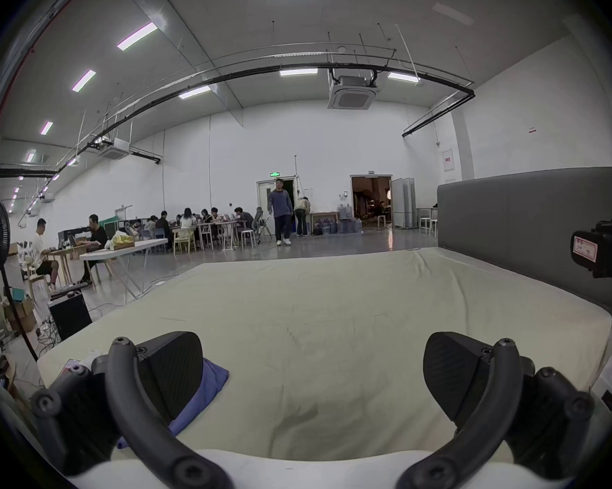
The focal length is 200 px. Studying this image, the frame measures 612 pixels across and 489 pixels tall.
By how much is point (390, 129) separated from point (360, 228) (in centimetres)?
441.2

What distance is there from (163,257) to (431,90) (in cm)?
1057.2

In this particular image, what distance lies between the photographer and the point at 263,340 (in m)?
0.522

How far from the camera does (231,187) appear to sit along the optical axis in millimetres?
7027

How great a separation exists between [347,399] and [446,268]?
3.090 ft

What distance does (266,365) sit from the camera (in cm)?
41.5

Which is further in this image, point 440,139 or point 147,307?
point 440,139

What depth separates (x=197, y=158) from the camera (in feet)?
22.205

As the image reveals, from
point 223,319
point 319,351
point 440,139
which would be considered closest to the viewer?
point 319,351

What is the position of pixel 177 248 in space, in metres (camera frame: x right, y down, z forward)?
(-3.940, 0.159, 5.220)

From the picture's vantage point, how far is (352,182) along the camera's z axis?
7.329m

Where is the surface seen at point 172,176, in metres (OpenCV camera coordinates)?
(-5.731, -2.867, 6.865)

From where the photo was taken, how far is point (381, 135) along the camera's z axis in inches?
262.45

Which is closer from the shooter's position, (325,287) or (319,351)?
(319,351)

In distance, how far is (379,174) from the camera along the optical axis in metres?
6.972

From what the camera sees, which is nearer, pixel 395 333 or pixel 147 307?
pixel 395 333

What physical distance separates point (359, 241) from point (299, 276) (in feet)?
14.004

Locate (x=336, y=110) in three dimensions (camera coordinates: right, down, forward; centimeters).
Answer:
(116.3, -523.3, 648.9)

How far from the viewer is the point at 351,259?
52.28 inches

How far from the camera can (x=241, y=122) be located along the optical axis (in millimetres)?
6460

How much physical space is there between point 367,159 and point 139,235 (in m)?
8.648

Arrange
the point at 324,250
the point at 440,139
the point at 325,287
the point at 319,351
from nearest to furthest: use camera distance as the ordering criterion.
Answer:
1. the point at 319,351
2. the point at 325,287
3. the point at 324,250
4. the point at 440,139

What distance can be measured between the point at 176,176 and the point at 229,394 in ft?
29.672
